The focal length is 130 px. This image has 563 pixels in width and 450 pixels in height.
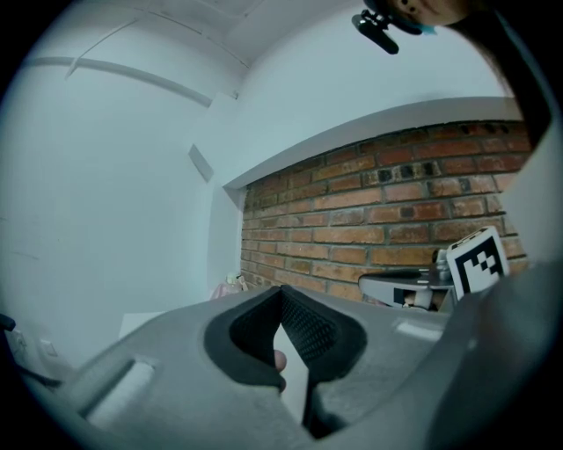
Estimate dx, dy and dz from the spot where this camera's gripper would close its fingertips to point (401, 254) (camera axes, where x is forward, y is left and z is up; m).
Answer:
(0.169, -0.311, -0.030)

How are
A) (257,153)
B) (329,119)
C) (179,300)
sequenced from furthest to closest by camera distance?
1. (179,300)
2. (257,153)
3. (329,119)

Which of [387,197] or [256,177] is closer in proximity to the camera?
[387,197]

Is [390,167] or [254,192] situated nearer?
[390,167]

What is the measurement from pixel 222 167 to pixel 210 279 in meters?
0.65

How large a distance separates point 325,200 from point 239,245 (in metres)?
0.57

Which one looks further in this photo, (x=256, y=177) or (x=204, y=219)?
(x=204, y=219)

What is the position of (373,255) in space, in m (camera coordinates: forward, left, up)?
(0.330, -0.261, -0.092)

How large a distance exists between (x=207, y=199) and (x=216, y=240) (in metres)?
0.25

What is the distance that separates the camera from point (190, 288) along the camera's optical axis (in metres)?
0.64

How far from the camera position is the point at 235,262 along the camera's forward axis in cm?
75.0

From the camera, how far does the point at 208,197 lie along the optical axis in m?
0.72

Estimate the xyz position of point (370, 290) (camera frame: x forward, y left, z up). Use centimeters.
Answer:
(15.1, -12.2, -9.3)

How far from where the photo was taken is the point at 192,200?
71.6 cm

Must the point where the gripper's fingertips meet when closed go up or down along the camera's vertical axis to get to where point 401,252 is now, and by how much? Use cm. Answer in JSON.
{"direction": "down", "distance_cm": 2.6}

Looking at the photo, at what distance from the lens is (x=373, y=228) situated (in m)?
0.34

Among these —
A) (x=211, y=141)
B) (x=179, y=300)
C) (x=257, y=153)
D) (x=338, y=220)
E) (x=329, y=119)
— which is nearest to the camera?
(x=329, y=119)

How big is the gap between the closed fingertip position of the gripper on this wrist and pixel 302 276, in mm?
402

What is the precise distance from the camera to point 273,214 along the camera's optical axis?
629mm

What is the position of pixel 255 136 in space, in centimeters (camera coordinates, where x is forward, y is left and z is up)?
(54.8, 12.3, 40.4)

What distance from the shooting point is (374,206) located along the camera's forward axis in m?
0.34

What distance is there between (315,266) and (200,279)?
0.65 m

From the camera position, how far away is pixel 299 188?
54.4cm

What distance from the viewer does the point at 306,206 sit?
509 mm

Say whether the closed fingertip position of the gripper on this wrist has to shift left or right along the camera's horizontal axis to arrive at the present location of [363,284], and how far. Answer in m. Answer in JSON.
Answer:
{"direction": "right", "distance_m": 0.112}

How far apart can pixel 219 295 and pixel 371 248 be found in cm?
73.8

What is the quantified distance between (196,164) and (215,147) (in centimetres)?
17.1
